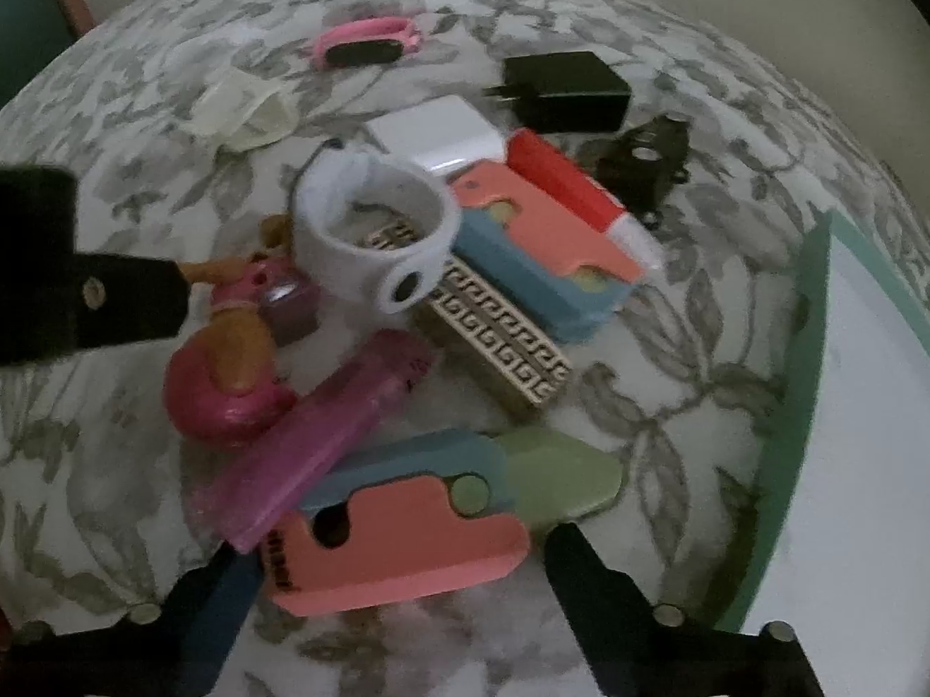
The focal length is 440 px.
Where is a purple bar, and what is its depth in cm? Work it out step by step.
Pixel: (318, 433)
Endpoints: (291, 409), (342, 459)
Apparent size = √((342 - 291)² + (459 - 409)²) = 71 px
Physical size ≈ 1.9 cm
Depth = focal length · physical size / apparent size = 440 · 1.9 / 71 = 11.8 cm
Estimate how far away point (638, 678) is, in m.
0.06
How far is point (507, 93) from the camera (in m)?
0.16
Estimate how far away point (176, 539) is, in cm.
13.0
